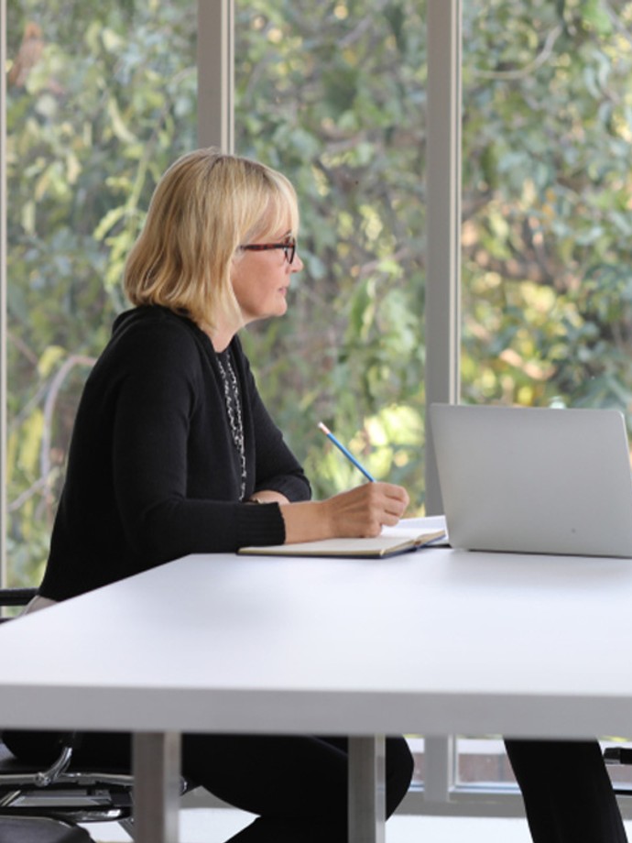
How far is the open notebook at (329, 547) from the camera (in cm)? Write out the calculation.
Opposite edges: (240, 554), (442, 525)
Actual size ~ 26.8 cm
Apparent size = sqrt((442 - 240)**2 + (554 - 525)**2) = 204 px
Focal length ~ 4180 px
Distance = focal length * actual size / apparent size = 4180 * 26.8 / 204 = 549.1 cm
